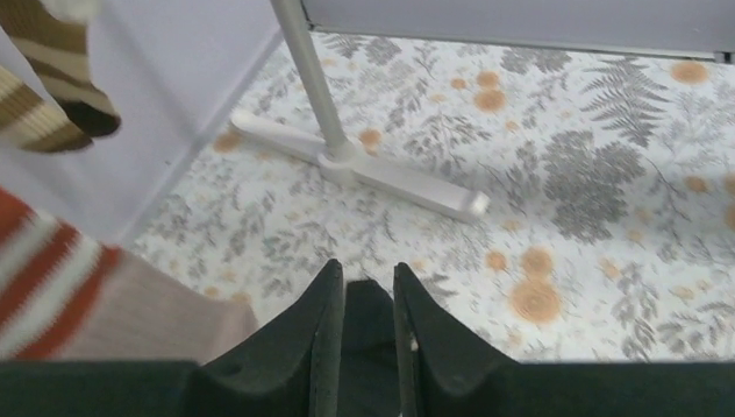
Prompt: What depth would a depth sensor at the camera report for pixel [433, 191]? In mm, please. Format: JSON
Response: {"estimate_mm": 543}

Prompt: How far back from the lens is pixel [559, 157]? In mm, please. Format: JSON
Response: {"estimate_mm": 561}

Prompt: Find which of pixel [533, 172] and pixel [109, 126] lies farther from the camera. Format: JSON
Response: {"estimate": "pixel [533, 172]"}

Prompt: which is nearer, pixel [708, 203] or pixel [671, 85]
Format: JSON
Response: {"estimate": "pixel [708, 203]"}

